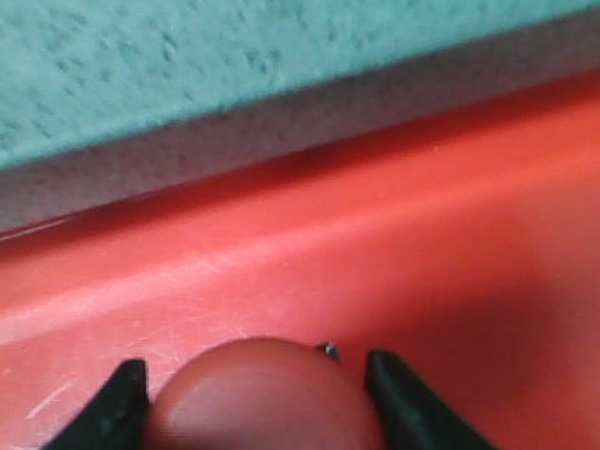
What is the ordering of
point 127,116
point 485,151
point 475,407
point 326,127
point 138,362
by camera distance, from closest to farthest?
1. point 138,362
2. point 127,116
3. point 326,127
4. point 475,407
5. point 485,151

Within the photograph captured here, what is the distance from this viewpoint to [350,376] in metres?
0.097

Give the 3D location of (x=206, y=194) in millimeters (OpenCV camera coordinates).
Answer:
(-32, -10, 231)

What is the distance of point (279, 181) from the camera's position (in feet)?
0.763

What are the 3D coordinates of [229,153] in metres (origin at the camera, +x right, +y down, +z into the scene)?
(-0.018, -0.018, 0.169)

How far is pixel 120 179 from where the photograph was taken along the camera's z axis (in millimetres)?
164

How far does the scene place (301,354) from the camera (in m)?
0.096

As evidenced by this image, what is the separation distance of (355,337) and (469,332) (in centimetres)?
3.5

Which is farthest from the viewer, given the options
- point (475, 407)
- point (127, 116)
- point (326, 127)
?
point (475, 407)

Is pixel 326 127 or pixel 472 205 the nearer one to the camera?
pixel 326 127

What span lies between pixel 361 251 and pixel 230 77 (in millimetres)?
100

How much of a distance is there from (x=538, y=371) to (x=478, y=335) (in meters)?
0.020

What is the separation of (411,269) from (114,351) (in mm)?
100

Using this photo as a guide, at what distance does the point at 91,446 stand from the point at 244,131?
9.1 cm

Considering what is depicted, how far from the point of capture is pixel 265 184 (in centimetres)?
23.2

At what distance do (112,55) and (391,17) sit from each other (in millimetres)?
60

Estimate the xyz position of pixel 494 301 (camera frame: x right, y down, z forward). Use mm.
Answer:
(61, 24, 222)

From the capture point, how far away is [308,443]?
9.0 centimetres

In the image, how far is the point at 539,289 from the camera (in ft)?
0.732

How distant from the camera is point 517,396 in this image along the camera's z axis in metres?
0.215

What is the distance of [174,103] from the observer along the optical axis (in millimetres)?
142

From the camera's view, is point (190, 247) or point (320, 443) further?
point (190, 247)
